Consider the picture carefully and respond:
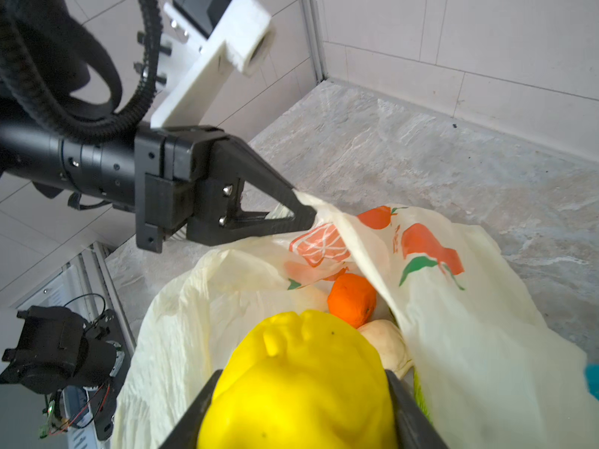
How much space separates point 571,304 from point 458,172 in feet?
0.801

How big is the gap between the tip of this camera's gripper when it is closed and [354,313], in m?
0.226

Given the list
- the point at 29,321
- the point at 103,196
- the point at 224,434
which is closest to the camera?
the point at 224,434

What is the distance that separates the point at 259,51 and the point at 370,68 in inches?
22.30

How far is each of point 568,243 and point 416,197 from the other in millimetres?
211

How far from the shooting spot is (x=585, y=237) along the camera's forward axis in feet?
1.094

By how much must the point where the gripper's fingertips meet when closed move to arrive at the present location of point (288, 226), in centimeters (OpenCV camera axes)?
(-1.0, -5.3, 9.0)

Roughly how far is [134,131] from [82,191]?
0.054 m

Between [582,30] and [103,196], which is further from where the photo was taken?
[582,30]

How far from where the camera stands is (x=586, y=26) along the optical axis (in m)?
0.325

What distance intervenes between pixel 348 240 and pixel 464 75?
485mm

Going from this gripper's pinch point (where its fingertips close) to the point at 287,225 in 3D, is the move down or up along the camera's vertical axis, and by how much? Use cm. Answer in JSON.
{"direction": "up", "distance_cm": 5.4}

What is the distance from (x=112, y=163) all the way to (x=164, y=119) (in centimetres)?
4.3

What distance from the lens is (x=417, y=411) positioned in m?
0.067

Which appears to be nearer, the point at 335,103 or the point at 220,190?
the point at 220,190

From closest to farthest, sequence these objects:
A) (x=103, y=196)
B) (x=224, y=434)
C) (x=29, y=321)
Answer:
(x=224, y=434)
(x=103, y=196)
(x=29, y=321)

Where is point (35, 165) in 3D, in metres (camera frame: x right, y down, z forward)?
(-0.160, -0.034, 0.161)

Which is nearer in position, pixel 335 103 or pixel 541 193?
pixel 541 193

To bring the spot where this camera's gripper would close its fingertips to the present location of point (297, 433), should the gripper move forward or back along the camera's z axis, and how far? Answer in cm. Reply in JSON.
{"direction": "back", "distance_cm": 3.4}

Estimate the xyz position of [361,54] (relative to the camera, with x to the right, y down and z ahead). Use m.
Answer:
(0.149, -0.375, 0.610)

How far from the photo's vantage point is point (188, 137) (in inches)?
5.83

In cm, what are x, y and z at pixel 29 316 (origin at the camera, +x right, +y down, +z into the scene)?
(-34.3, 10.9, 32.6)

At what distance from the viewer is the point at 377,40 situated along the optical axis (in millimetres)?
555

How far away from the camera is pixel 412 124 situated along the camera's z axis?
0.556 meters

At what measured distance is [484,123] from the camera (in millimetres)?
477

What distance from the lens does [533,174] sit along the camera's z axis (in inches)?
16.00

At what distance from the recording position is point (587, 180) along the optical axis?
37.6 centimetres
